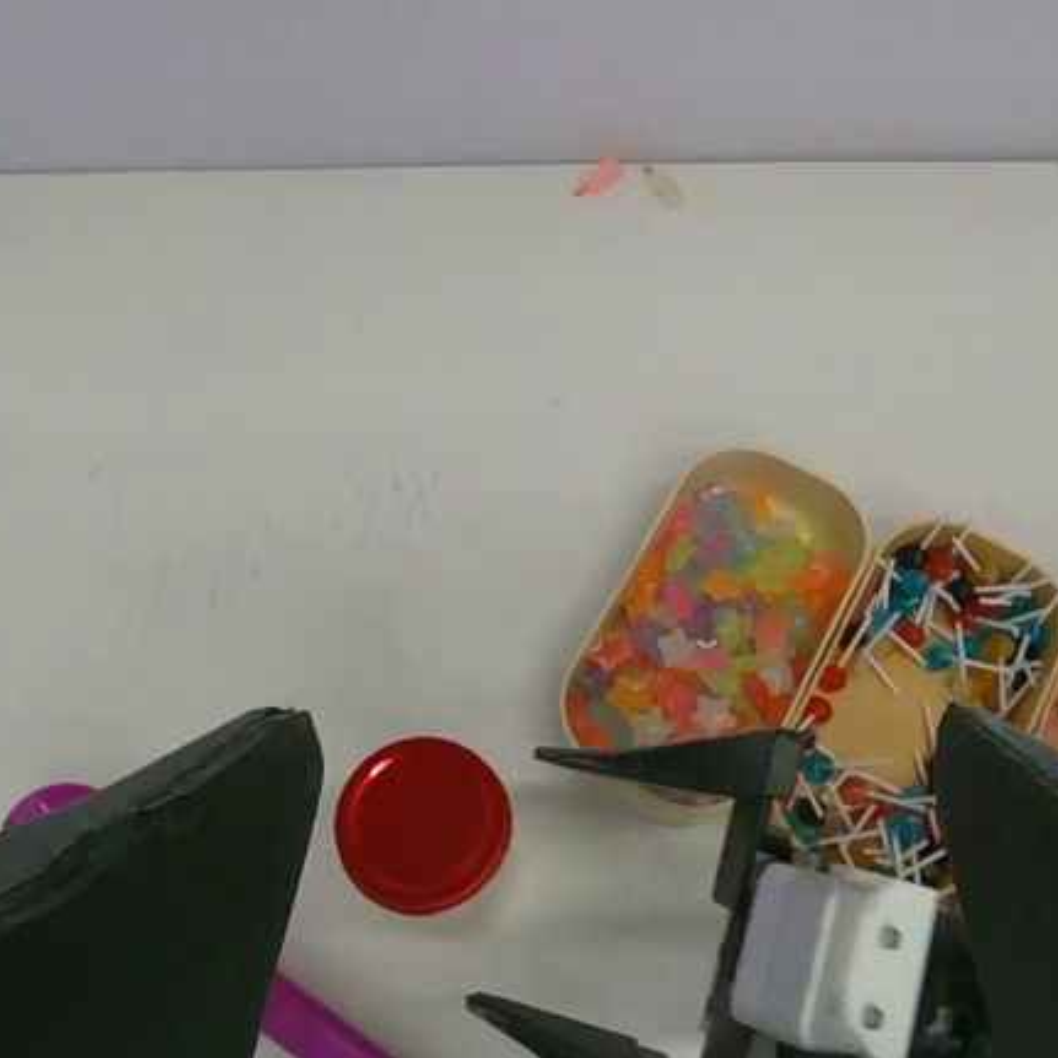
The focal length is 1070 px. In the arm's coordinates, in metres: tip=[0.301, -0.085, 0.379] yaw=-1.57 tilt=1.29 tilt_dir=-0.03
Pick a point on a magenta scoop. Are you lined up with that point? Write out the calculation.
Magenta scoop: pixel (303, 1024)
Spot straight below the gripper: (551, 962)
Gap right in the picture ≈ -0.101 m
Gap up in the picture ≈ -0.029 m
Picture right, in the arm's axes = (cos(yaw), sin(yaw)) = (cos(-1.57), sin(-1.57)) = (0.001, -1.000)
Picture up, in the arm's axes = (-sin(yaw), cos(yaw)) = (1.000, 0.001)
Move = gap right * picture right + gap up * picture up = -0.101 * (0.001, -1.000) + (-0.029) * (1.000, 0.001) = (-0.029, 0.101) m
Goal = tip + move = (0.301, -0.085) + (-0.029, 0.101) = (0.272, 0.016) m
Length of the move = sqrt((-0.029)^2 + 0.101^2) = 0.105 m
Lined up (within 0.02 m)? 0.105 >= 0.02, so no
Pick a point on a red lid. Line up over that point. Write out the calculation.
Red lid: pixel (425, 803)
Spot straight below the gripper: (551, 962)
Gap right in the picture ≈ -0.050 m
Gap up in the picture ≈ 0.044 m
Picture right, in the arm's axes = (cos(yaw), sin(yaw)) = (cos(-1.57), sin(-1.57)) = (0.001, -1.000)
Picture up, in the arm's axes = (-sin(yaw), cos(yaw)) = (1.000, 0.001)
Move = gap right * picture right + gap up * picture up = -0.050 * (0.001, -1.000) + 0.044 * (1.000, 0.001) = (0.044, 0.050) m
Goal = tip + move = (0.301, -0.085) + (0.044, 0.050) = (0.345, -0.035) m
Length of the move = sqrt(0.044^2 + 0.050^2) = 0.067 m
Lined up before moving (within 0.02 m)? 0.067 >= 0.02, so no
